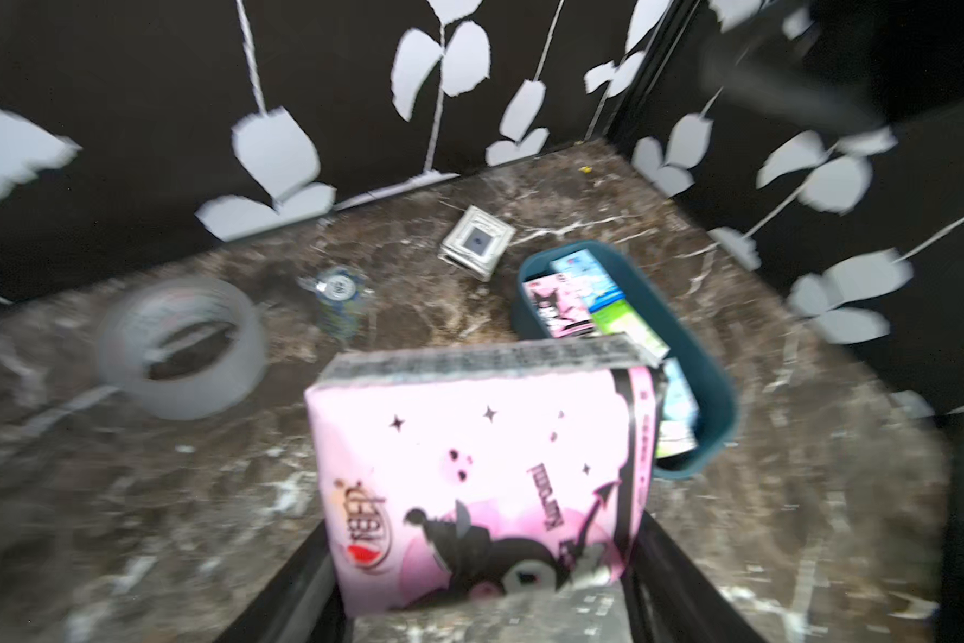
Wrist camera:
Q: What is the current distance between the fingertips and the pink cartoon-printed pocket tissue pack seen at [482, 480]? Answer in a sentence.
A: The distance from the fingertips to the pink cartoon-printed pocket tissue pack seen at [482, 480] is 3.5 cm.
